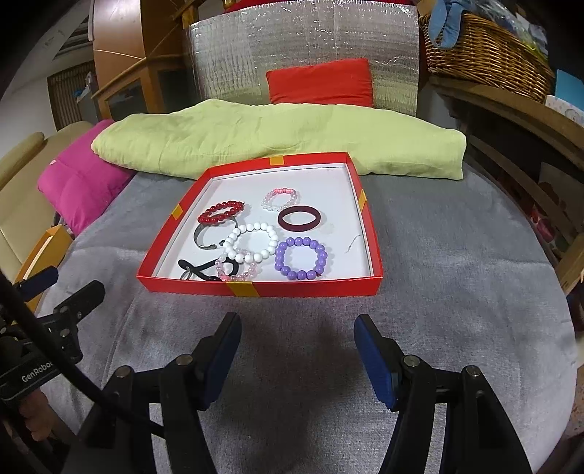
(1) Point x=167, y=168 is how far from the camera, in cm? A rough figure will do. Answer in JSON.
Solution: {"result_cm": 40}
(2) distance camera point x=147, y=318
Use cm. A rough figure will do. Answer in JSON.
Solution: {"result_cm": 20}
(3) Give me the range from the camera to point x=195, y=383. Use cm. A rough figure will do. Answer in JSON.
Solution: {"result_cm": 7}
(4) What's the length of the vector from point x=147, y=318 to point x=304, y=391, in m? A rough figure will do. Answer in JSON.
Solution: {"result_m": 0.18}
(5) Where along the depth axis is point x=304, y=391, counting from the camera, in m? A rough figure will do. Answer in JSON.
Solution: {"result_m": 0.15}
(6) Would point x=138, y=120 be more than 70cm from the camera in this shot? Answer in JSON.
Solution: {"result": false}
